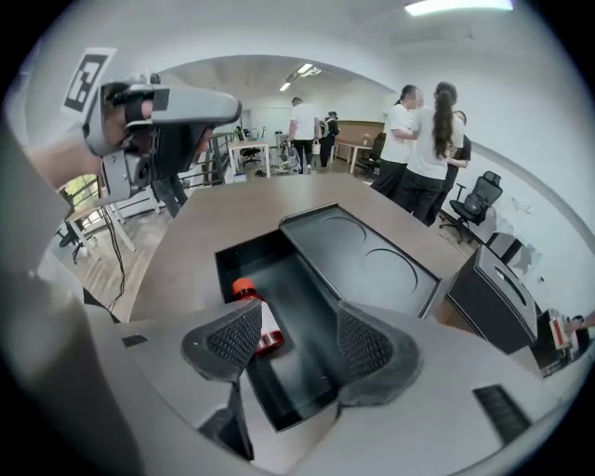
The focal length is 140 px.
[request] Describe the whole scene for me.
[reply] This is a wide fisheye view across a table in a bright room with white walls. Gripper fingers reach over a dark container in the foreground, and another handheld device with a square black-and-white marker is at the left. Several people stand further back near desks and office chairs.
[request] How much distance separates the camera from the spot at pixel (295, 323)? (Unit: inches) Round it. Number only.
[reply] 8
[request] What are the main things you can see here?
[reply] I can see a table with an open black box and its lid, a small red and white item, gripper fingers, office chairs, desks and several people.
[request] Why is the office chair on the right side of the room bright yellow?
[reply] It isn't yellow; the office chair on the right is black.
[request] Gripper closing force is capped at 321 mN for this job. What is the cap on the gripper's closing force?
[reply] The closing force is capped at 321 mN.
